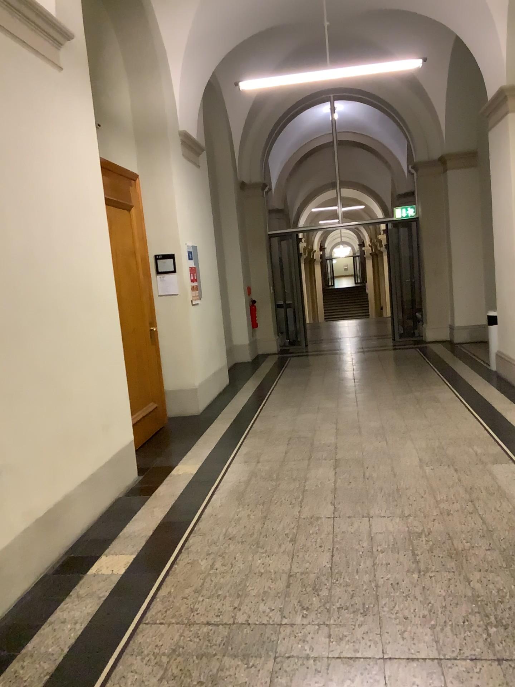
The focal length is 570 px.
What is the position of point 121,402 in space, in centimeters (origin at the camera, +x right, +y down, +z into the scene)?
(-96, 47, 405)

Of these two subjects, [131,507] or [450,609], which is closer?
[450,609]

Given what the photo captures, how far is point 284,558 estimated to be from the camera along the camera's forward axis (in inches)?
113

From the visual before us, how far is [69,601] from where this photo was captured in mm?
2639

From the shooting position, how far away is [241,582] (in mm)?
2680

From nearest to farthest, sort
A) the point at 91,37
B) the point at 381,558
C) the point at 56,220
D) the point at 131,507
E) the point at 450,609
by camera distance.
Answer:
the point at 450,609
the point at 381,558
the point at 56,220
the point at 131,507
the point at 91,37

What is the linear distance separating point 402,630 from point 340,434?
2.63 m

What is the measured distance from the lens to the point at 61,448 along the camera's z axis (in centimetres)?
322

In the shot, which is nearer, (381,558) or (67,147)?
(381,558)

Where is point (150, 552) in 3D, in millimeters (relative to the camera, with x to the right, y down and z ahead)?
(-563, 1149, 3027)

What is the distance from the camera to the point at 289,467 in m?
4.18

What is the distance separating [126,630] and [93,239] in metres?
2.40

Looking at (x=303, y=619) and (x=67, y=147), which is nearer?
(x=303, y=619)

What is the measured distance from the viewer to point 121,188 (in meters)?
4.26

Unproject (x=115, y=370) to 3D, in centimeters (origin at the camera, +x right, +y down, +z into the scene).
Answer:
(-99, 24, 402)

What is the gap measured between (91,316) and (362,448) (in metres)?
2.26

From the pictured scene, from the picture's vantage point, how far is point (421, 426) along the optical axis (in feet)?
15.8

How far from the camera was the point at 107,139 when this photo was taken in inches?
165

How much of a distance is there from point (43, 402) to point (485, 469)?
2805 mm

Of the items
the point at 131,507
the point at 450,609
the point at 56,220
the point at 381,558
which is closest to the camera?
the point at 450,609

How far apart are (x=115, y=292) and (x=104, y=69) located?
1672 millimetres

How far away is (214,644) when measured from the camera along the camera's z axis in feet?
7.38

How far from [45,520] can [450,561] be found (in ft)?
6.69
